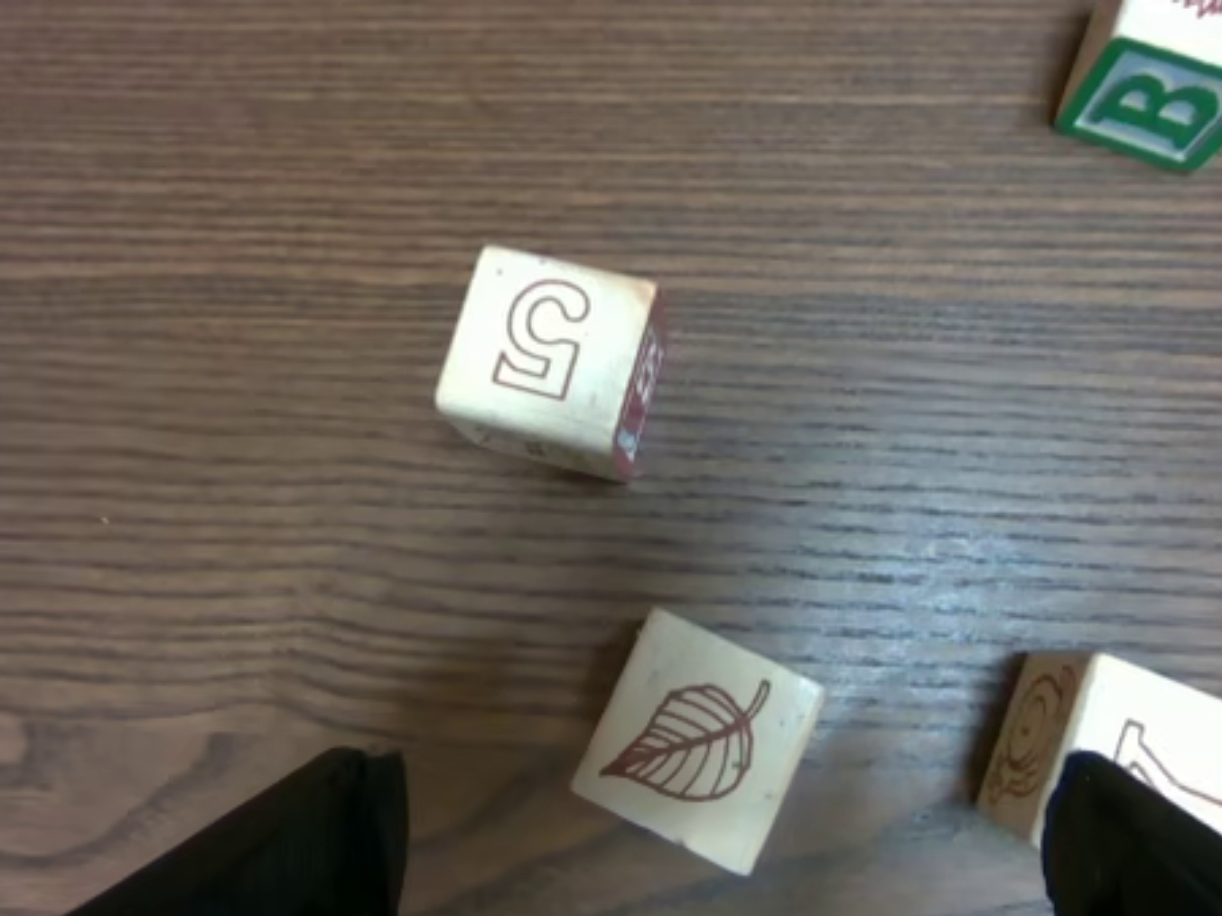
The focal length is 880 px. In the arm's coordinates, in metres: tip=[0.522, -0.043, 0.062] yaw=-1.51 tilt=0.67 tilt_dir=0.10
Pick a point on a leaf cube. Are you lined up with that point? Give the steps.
Leaf cube: pixel (697, 738)
Going straight down, the gripper lands at: (696, 768)
Gap right in the picture ≈ -0.001 m
Gap up in the picture ≈ 0.004 m
Picture right, in the arm's axes = (cos(yaw), sin(yaw)) = (cos(-1.51), sin(-1.51)) = (0.061, -0.998)
Picture up, in the arm's axes = (-sin(yaw), cos(yaw)) = (0.998, 0.061)
Move = gap right × picture right + gap up × picture up = -0.001 × (0.061, -0.998) + 0.004 × (0.998, 0.061) = (0.004, 0.001) m
Goal = tip + move = (0.522, -0.043) + (0.004, 0.001) = (0.526, -0.042) m
Distance to move = √(0.004² + 0.001²) = 0.004 m
Lined up (within 0.02 m)? 0.004 < 0.02, so yes
